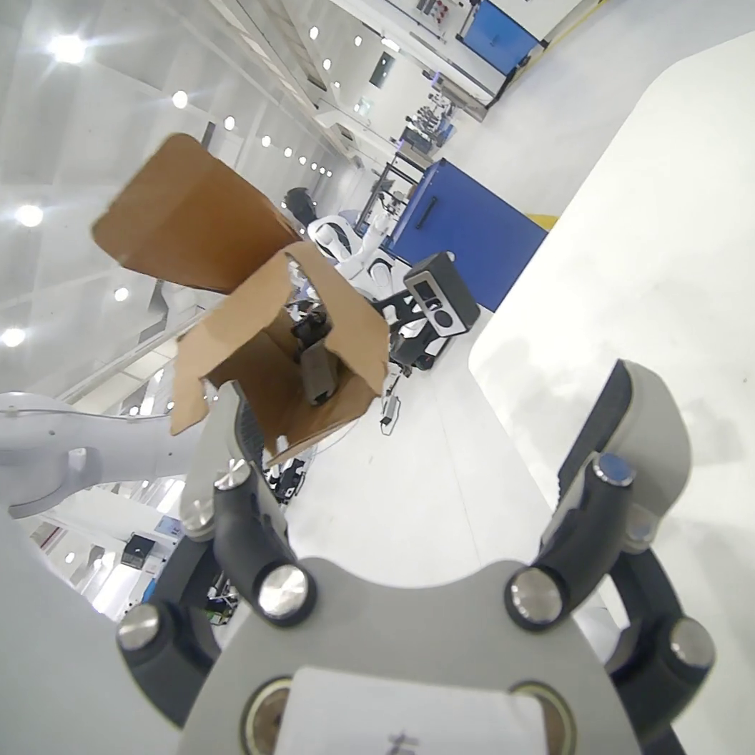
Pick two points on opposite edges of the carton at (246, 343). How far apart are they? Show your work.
Actual size ≈ 16.2 cm
Opposite edges: (108, 208), (335, 429)
Size in the image = √((335 - 108)² + (429 - 208)²) = 317 px
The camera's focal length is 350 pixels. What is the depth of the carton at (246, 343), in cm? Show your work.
Depth = focal length · actual size / size in the image = 350 · 16.2 / 317 = 17.9 cm
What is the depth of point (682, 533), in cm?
24.1
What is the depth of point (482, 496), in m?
1.571
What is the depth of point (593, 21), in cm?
313.3
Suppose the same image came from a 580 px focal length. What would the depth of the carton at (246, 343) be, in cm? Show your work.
Depth = focal length · actual size / size in the image = 580 · 16.2 / 317 = 29.6 cm
